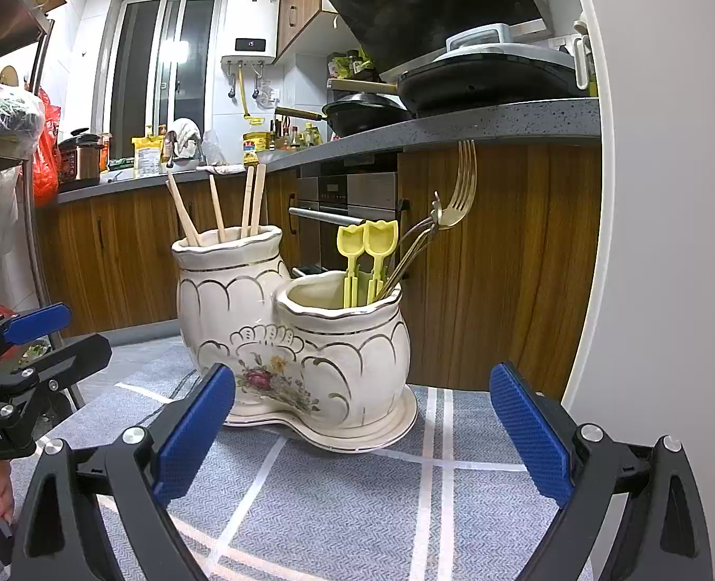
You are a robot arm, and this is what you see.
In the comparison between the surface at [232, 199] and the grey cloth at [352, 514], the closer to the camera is the grey cloth at [352, 514].
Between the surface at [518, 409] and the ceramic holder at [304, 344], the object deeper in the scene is the ceramic holder at [304, 344].
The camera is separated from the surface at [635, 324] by 17.5 cm.
